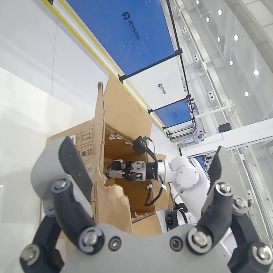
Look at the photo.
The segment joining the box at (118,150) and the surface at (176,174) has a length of 0.23 metres.
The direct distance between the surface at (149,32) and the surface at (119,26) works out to 0.40 metres.
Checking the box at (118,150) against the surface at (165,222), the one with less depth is the box at (118,150).
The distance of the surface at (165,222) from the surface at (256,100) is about 7.40 metres.
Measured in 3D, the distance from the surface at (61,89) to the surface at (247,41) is 9.10 metres.
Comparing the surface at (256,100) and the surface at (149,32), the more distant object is the surface at (256,100).
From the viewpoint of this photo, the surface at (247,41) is 6.60 metres away.
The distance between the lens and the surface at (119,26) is 1.86 metres.
